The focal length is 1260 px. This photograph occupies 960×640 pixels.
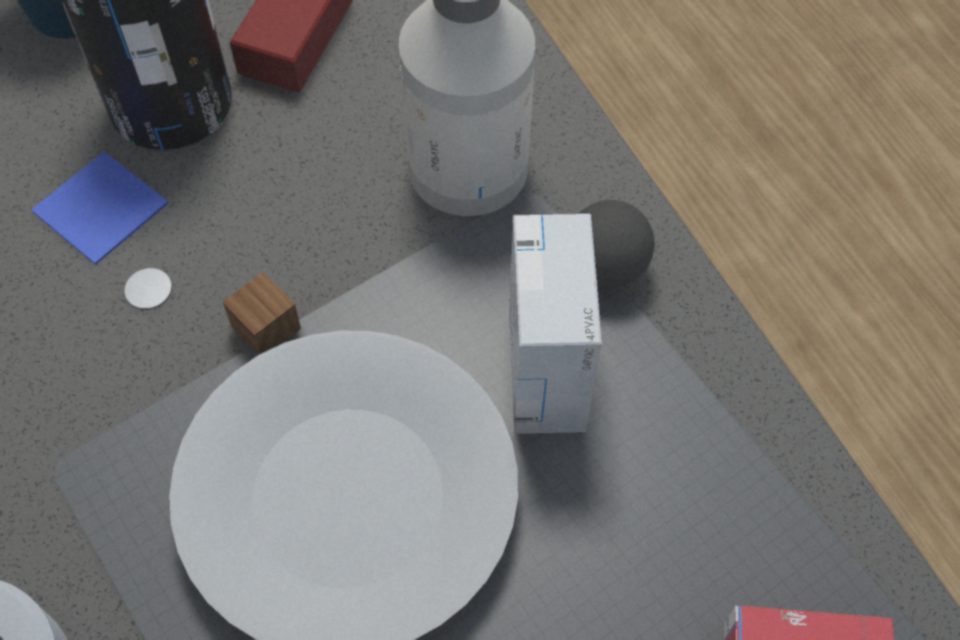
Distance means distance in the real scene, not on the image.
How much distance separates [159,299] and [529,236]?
199 millimetres

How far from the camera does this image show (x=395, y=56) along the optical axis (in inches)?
27.36

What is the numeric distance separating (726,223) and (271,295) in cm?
114.1

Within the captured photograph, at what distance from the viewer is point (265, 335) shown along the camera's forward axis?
1.929 ft

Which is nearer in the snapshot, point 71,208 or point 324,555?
point 324,555

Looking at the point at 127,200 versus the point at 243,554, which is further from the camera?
the point at 127,200

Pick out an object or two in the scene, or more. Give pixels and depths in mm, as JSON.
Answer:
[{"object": "plate", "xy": [344, 490], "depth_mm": 564}, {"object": "coin", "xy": [148, 289], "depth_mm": 619}]

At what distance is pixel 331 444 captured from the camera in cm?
57.5

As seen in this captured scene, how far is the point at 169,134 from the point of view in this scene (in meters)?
0.647

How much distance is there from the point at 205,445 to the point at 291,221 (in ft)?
0.445

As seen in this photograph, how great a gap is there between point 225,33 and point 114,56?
0.118 meters

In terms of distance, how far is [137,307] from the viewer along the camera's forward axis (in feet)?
2.017

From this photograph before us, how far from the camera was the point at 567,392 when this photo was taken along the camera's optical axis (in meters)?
0.545

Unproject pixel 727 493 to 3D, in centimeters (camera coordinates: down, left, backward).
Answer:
(7.9, -11.2, -56.8)

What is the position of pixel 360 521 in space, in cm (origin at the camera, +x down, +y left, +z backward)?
(8.9, 5.3, -55.7)

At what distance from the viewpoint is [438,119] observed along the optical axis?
57.7 cm

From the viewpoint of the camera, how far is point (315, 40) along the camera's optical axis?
67.8 cm

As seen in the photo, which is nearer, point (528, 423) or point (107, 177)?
point (528, 423)
